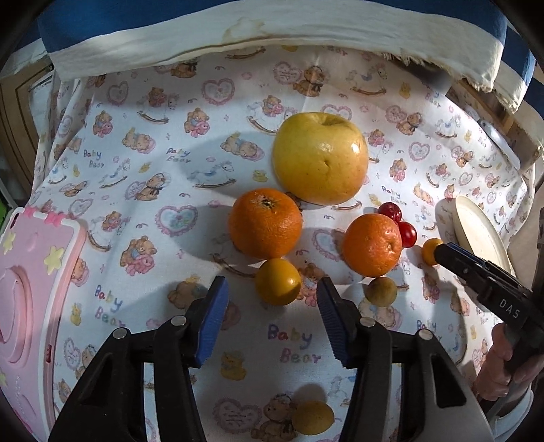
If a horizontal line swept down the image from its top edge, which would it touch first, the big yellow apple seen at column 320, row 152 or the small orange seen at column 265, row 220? the big yellow apple
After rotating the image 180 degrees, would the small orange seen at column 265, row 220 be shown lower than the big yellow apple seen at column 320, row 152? no
